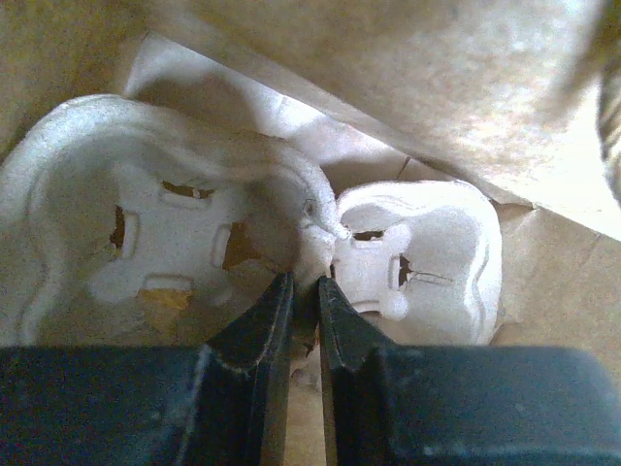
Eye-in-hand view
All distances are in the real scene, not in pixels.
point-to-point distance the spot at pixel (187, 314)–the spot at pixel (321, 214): 69 mm
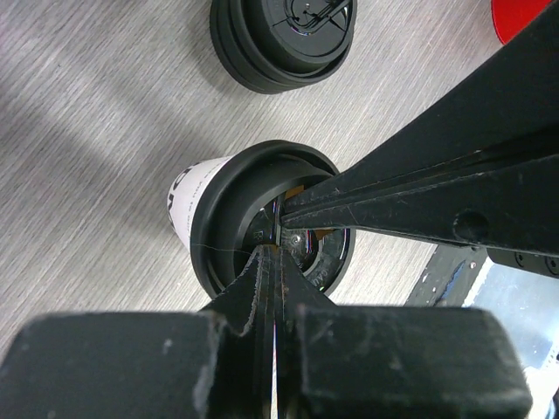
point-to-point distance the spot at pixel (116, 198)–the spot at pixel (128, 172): 19 mm
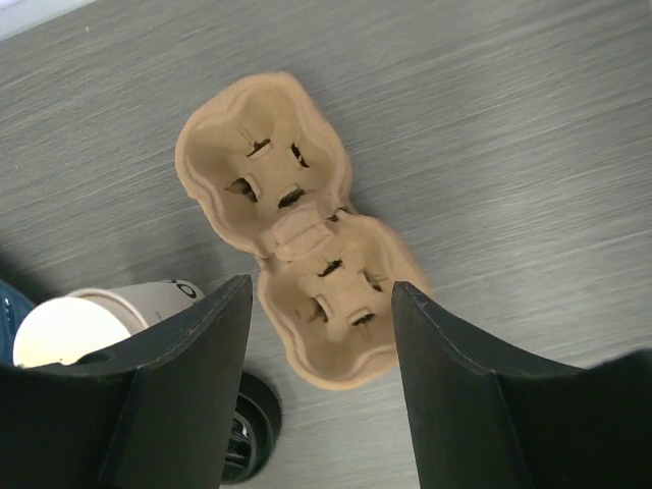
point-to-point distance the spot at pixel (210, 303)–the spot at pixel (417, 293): 63 mm
